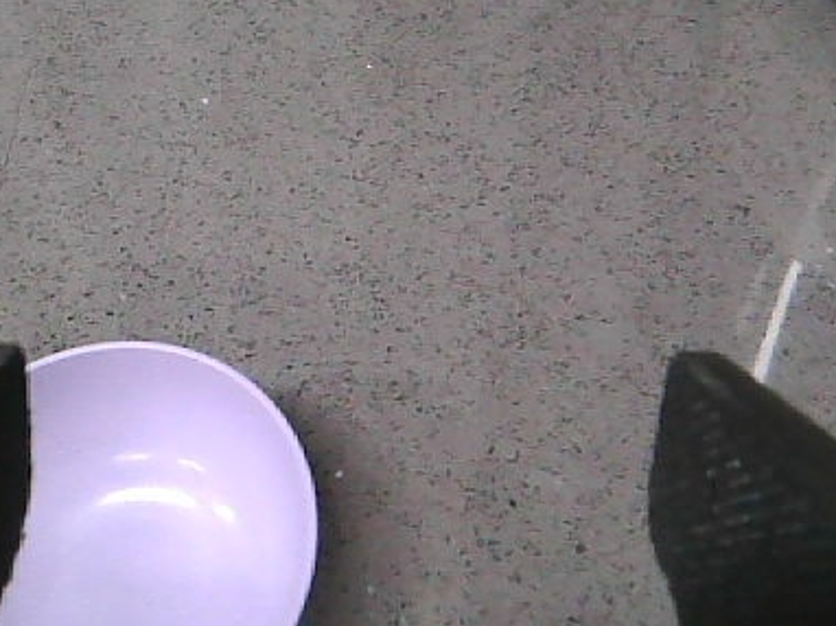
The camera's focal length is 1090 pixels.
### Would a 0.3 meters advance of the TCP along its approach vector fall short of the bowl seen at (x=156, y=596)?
No

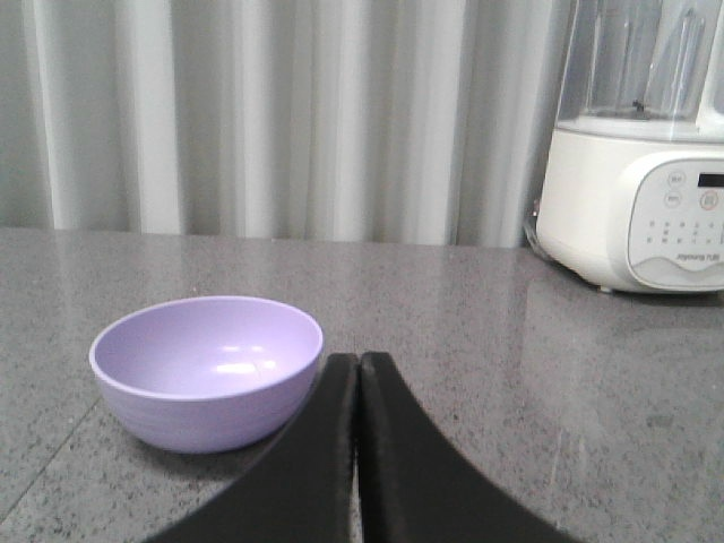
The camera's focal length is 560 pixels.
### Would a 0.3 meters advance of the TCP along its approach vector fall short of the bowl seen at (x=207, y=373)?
No

